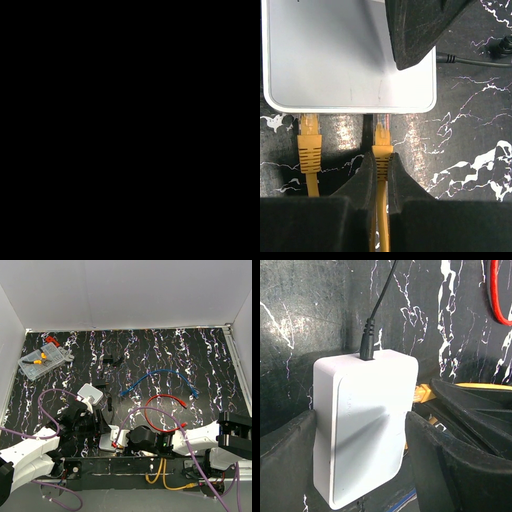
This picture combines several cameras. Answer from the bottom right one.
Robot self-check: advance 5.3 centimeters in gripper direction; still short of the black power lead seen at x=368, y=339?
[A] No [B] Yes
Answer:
[A] No
